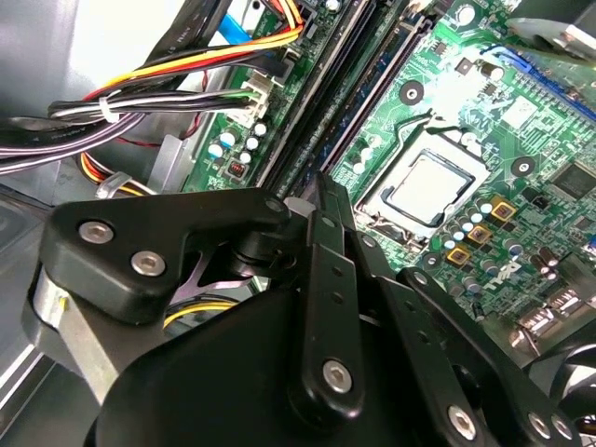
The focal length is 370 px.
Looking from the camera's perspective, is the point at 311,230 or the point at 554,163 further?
the point at 554,163

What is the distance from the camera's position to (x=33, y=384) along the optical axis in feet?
0.604

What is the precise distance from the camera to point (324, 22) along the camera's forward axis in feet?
0.538

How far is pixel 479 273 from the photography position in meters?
0.237

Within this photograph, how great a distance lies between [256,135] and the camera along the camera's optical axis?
19.0 cm

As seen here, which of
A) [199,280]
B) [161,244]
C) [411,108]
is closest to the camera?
[161,244]

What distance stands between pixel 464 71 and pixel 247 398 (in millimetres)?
174

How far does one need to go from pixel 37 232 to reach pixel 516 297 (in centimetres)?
28.1

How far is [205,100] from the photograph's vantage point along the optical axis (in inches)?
5.84

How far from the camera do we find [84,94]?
0.213 metres

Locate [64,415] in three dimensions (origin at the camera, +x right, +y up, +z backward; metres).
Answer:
(-0.130, -0.109, -0.204)

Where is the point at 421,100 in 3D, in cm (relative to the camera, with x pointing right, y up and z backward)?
(6.2, 6.0, -18.3)

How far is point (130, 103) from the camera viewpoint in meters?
0.138

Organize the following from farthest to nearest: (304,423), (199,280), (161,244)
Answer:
(199,280)
(161,244)
(304,423)

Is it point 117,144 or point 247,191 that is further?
point 117,144

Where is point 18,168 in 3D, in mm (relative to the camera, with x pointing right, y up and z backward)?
(-107, 20, -140)

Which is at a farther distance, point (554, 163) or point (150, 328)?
point (554, 163)

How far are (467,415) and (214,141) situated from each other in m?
0.172

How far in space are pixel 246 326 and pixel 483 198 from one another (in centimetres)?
17.9

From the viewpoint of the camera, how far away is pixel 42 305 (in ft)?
0.260

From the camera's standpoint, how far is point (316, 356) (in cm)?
6.6

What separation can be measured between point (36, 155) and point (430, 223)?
19.6 cm

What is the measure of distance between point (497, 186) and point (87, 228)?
203 mm
